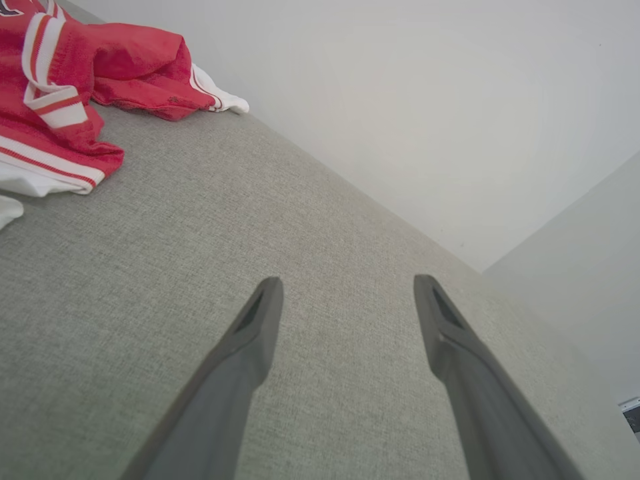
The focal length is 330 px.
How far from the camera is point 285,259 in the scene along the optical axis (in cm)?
24.9

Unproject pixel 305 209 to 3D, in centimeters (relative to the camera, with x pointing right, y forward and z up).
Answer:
(-1.4, 30.9, 2.8)

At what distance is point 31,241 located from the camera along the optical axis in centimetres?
16.8

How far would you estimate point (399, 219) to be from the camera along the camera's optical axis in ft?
1.388

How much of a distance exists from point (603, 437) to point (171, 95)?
59.3cm

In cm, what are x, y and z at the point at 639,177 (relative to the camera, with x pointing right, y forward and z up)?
(66.0, 60.4, 12.9)

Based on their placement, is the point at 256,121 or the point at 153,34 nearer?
the point at 153,34

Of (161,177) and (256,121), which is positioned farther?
(256,121)

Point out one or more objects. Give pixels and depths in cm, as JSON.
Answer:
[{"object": "garment", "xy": [14, 87], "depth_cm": 20.2}]

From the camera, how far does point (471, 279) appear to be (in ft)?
1.402

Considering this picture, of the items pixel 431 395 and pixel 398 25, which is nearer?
pixel 431 395

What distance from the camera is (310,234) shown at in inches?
11.22

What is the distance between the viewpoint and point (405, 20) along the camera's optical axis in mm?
495

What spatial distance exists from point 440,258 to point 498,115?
339 mm

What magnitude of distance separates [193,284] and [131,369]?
2.12 inches

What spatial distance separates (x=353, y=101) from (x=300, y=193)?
0.330 m

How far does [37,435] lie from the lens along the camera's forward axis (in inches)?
5.13

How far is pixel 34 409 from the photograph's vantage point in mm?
134
